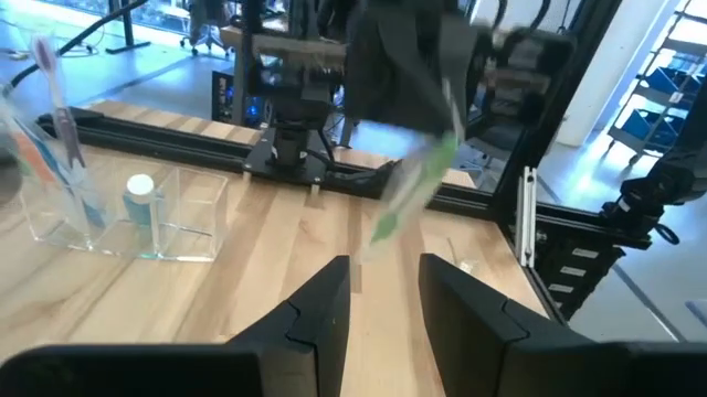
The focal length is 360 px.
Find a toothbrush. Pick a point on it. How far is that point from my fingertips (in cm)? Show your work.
Where the fingertips would meet: at (389, 264), depth ≈ 11.0 cm
Toothbrush: at (45, 56), depth ≈ 30.5 cm
Forward = object depth − fingertip depth = 30.5 − 11.0 = 19.5 cm
Right of the fingertips ≈ -27.7 cm
Down from the fingertips ≈ -14.4 cm
Distance = √(forward² + right² + down²) = √(19.5² + (-27.7)² + (-14.4)²) = 36.8 cm
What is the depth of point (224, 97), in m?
2.322
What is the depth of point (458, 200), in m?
0.609
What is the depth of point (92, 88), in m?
2.675
